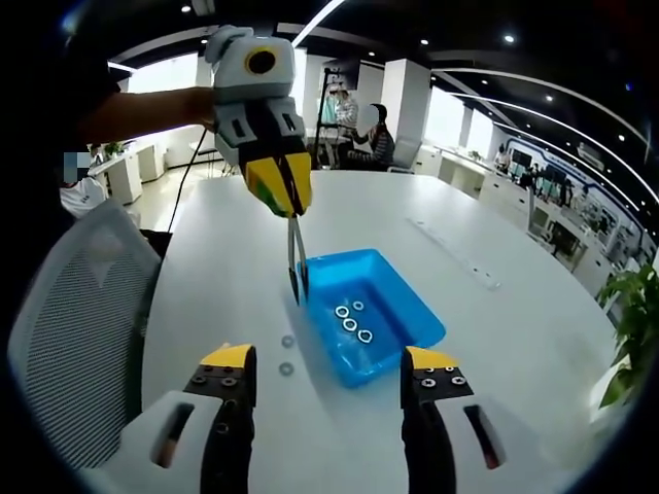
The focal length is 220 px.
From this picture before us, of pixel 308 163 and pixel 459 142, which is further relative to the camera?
pixel 459 142

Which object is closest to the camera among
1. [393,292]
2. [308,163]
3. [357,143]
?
[308,163]

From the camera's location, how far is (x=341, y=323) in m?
0.265

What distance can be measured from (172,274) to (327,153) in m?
2.320

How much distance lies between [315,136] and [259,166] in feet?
6.465

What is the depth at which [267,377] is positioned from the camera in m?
0.195

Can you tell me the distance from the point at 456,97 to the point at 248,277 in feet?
19.997

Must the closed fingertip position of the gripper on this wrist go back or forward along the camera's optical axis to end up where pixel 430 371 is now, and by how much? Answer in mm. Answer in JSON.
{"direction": "back", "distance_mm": 50}

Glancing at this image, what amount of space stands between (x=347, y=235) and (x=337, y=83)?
183.7 centimetres

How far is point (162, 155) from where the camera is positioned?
2.976m

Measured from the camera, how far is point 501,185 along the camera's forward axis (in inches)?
71.33

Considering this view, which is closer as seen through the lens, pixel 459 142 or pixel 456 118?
pixel 456 118

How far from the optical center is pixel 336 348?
19.4 cm

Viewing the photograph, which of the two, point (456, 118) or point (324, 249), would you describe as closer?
point (324, 249)

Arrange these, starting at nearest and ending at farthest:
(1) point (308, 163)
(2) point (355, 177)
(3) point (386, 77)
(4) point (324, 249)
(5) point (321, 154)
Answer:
(1) point (308, 163) → (4) point (324, 249) → (2) point (355, 177) → (5) point (321, 154) → (3) point (386, 77)

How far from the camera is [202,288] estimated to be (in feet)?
0.923

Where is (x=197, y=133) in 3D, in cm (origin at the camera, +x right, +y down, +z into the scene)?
(-258.8, -229.6, 316.1)

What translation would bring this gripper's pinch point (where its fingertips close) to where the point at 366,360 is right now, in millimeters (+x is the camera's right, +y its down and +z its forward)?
(36, 62, 98)

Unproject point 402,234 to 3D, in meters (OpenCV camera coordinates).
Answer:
(0.163, -0.041, 0.483)

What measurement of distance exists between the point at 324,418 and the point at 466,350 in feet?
0.683

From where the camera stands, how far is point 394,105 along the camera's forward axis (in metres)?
3.434

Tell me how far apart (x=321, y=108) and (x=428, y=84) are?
3.443 m

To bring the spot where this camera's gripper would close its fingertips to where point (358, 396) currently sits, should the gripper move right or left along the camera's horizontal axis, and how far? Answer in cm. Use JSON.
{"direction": "right", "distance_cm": 2.5}

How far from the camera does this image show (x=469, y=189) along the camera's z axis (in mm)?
2922

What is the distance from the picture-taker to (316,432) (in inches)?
5.97

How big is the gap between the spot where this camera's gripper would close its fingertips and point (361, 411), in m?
0.112

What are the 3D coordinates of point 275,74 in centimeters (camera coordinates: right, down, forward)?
(-5.0, -15.8, 14.2)
